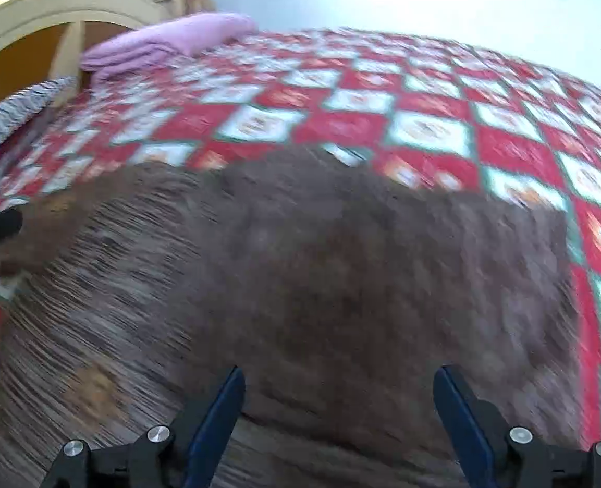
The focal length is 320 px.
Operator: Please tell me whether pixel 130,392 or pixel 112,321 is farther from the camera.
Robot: Pixel 112,321.
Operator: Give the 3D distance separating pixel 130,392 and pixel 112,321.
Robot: Approx. 0.055 meters.
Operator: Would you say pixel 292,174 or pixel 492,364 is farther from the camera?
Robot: Pixel 292,174.
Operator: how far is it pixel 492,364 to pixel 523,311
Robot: Approx. 0.038 meters.
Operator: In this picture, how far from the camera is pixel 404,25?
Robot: Approx. 1.508 meters.
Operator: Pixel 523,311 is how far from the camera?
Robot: Approx. 0.137 meters.
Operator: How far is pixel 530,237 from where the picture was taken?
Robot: Approx. 0.164 meters.
